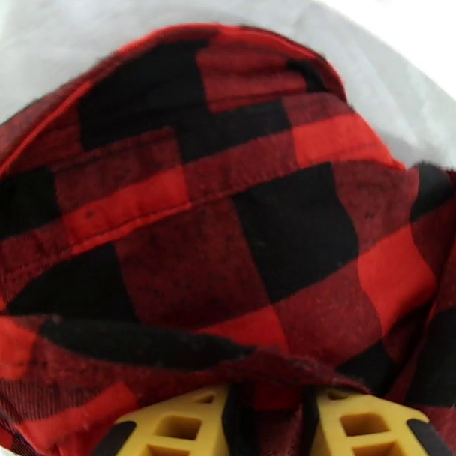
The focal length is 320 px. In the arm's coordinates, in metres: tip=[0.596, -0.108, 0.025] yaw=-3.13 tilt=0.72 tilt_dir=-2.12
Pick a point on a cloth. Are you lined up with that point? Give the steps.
Cloth: pixel (197, 222)
Going straight down, the gripper lands at: (260, 377)
Gap right in the picture ≈ -0.023 m
Gap up in the picture ≈ 0.052 m
Picture right, in the arm's axes = (cos(yaw), sin(yaw)) = (cos(-3.13), sin(-3.13)) = (-1.000, -0.012)
Picture up, in the arm's axes = (-sin(yaw), cos(yaw)) = (0.012, -1.000)
Move = gap right * picture right + gap up * picture up = -0.023 * (-1.000, -0.012) + 0.052 * (0.012, -1.000) = (0.024, -0.052) m
New position = tip + move = (0.596, -0.108) + (0.024, -0.052) = (0.620, -0.160) m
Distance to move = sqrt(0.024^2 + (-0.052)^2) = 0.057 m
Lined up (within 0.02 m)? 0.057 >= 0.02, so no
